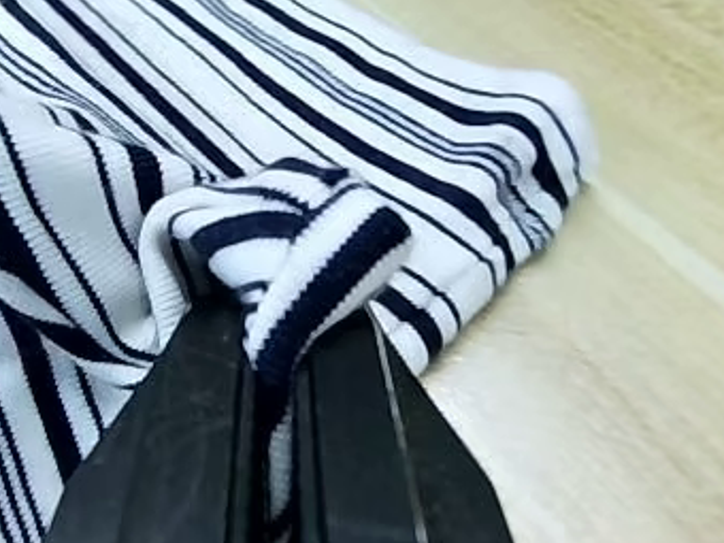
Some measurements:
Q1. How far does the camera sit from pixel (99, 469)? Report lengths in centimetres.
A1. 6.0 centimetres

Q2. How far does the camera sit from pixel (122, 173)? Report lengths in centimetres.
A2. 9.3 centimetres

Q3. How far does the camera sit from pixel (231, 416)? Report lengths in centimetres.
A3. 6.4 centimetres

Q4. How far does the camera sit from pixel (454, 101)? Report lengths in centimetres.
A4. 13.9 centimetres

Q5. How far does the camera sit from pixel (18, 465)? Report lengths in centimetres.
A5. 9.1 centimetres

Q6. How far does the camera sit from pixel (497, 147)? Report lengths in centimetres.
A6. 13.0 centimetres

